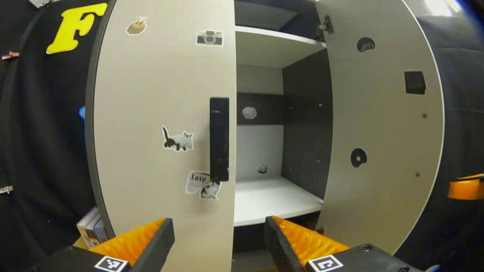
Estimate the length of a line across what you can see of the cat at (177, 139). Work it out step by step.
True size ≈ 5.0 cm
Opposite edges: (164, 137), (192, 143)
Apparent size = √((192 - 164)² + (143 - 137)²) = 29 px
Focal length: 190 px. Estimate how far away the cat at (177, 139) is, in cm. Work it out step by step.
Depth = focal length × true size / apparent size = 190 × 5.0 / 29 = 32.8 cm
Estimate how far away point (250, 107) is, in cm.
62.8
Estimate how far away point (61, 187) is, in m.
0.593
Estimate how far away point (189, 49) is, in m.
0.307
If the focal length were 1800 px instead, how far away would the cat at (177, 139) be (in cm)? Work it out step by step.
Depth = focal length × true size / apparent size = 1800 × 5.0 / 29 = 310.3 cm
